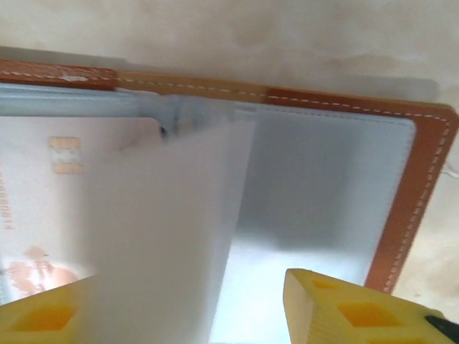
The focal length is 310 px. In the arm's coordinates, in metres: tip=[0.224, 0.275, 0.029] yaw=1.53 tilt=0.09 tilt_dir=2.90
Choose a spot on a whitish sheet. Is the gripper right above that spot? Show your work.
Whitish sheet: pixel (167, 233)
Going straight down, the gripper lands at: (207, 250)
Error right in the picture ≈ -0.014 m
Error up in the picture ≈ 0.007 m
Picture right, in the arm's axes = (cos(yaw), sin(yaw)) = (cos(1.53), sin(1.53)) = (0.041, 0.999)
Picture up, in the arm's axes = (-sin(yaw), cos(yaw)) = (-0.999, 0.041)
Move = error right × picture right + error up × picture up = -0.014 × (0.041, 0.999) + 0.007 × (-0.999, 0.041) = (-0.008, -0.014) m
Target = tip + move = (0.224, 0.275) + (-0.008, -0.014) = (0.216, 0.261) m
Distance to move = √((-0.008)² + (-0.014)²) = 0.016 m
Lined up (within 0.02 m)? 0.016 < 0.02, so yes
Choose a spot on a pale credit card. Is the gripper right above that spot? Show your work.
Pale credit card: pixel (32, 203)
Going straight down, the gripper lands at: (207, 250)
Error right in the picture ≈ -0.057 m
Error up in the picture ≈ 0.020 m
Picture right, in the arm's axes = (cos(yaw), sin(yaw)) = (cos(1.53), sin(1.53)) = (0.041, 0.999)
Picture up, in the arm's axes = (-sin(yaw), cos(yaw)) = (-0.999, 0.041)
Move = error right × picture right + error up × picture up = -0.057 × (0.041, 0.999) + 0.020 × (-0.999, 0.041) = (-0.022, -0.056) m
Target = tip + move = (0.224, 0.275) + (-0.022, -0.056) = (0.202, 0.219) m
Distance to move = √((-0.022)² + (-0.056)²) = 0.060 m
Lined up (within 0.02 m)? 0.060 ≥ 0.02, so no
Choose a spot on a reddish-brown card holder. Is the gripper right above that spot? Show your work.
Reddish-brown card holder: pixel (419, 187)
Going straight down, the gripper lands at: (207, 250)
Error right in the picture ≈ 0.072 m
Error up in the picture ≈ 0.022 m
Picture right, in the arm's axes = (cos(yaw), sin(yaw)) = (cos(1.53), sin(1.53)) = (0.041, 0.999)
Picture up, in the arm's axes = (-sin(yaw), cos(yaw)) = (-0.999, 0.041)
Move = error right × picture right + error up × picture up = 0.072 × (0.041, 0.999) + 0.022 × (-0.999, 0.041) = (-0.019, 0.073) m
Target = tip + move = (0.224, 0.275) + (-0.019, 0.073) = (0.205, 0.348) m
Distance to move = √((-0.019)² + 0.073²) = 0.075 m
Lined up (within 0.02 m)? 0.075 ≥ 0.02, so no
